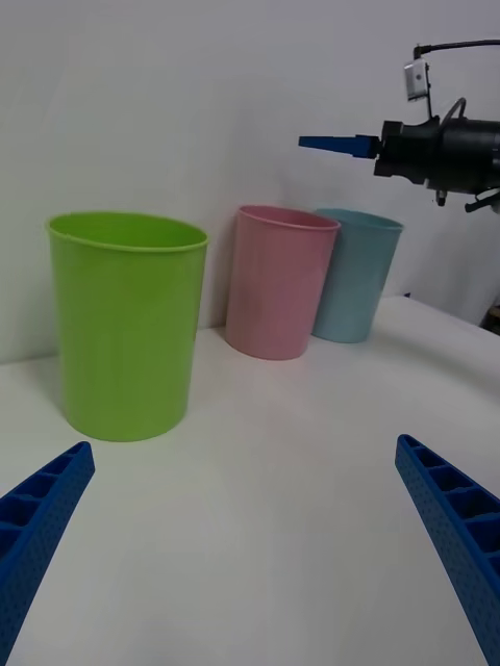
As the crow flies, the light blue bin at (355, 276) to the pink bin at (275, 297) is 6.2 inches.
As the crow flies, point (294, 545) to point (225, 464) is 4.3 inches.
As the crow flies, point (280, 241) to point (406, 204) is 20.1 inches.
